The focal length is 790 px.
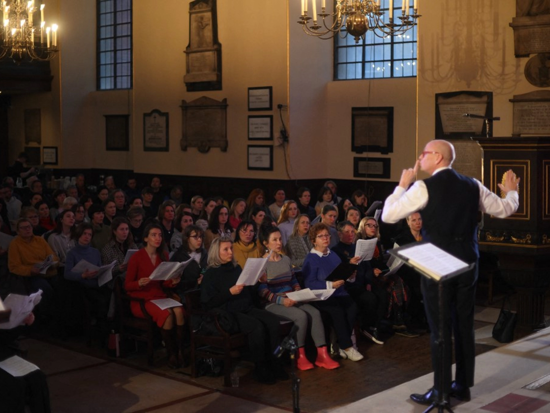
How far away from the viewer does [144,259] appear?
707 centimetres

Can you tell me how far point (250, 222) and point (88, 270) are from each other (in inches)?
62.9

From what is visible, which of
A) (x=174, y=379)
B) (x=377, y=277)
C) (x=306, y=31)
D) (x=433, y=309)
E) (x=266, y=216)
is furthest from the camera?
(x=306, y=31)

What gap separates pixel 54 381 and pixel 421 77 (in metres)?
6.93

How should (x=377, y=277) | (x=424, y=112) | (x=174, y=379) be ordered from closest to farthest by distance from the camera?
(x=174, y=379) → (x=377, y=277) → (x=424, y=112)

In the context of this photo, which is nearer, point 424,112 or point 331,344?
point 331,344

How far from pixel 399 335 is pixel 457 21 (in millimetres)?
4882

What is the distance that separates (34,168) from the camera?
17.9m

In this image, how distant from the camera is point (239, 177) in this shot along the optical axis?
14.5 meters

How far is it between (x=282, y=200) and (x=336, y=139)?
7.26 ft

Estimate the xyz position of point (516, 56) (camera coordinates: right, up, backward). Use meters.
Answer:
(3.14, 1.96, -10.31)

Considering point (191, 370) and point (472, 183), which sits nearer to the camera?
point (472, 183)

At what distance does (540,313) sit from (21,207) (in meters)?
7.03

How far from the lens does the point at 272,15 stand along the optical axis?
540 inches

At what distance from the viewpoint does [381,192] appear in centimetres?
1315

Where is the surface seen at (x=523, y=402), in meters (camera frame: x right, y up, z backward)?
(1.49, -1.17, -4.73)

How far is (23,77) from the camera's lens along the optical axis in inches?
692

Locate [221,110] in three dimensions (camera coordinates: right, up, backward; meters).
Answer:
(-0.99, 1.78, -14.72)

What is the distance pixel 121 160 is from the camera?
17520 millimetres

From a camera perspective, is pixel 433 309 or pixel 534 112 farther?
pixel 534 112

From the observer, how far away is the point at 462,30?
422 inches

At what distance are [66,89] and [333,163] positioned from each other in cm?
720

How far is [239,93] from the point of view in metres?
14.4
